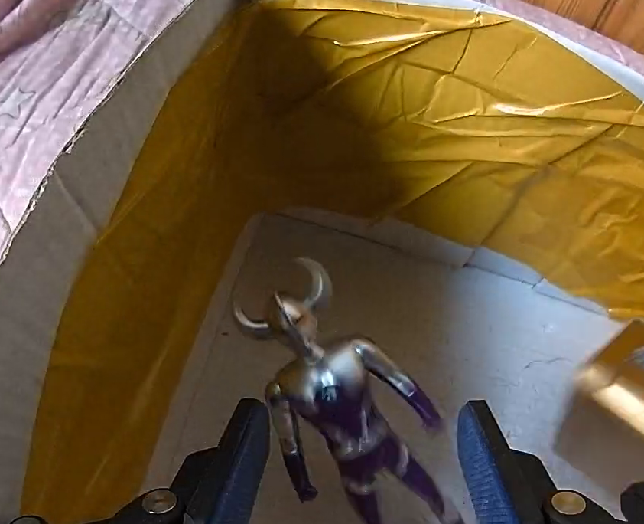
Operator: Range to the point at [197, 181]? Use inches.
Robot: 4.9 in
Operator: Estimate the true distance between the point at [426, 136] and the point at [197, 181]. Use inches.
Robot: 2.6 in
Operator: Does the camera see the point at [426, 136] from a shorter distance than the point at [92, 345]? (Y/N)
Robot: N
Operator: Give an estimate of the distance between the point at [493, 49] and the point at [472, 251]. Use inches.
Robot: 3.9 in
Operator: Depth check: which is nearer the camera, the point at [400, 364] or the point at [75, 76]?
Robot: the point at [400, 364]
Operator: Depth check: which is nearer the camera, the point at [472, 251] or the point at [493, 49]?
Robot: the point at [493, 49]
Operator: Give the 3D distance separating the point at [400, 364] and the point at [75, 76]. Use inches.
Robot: 9.3 in
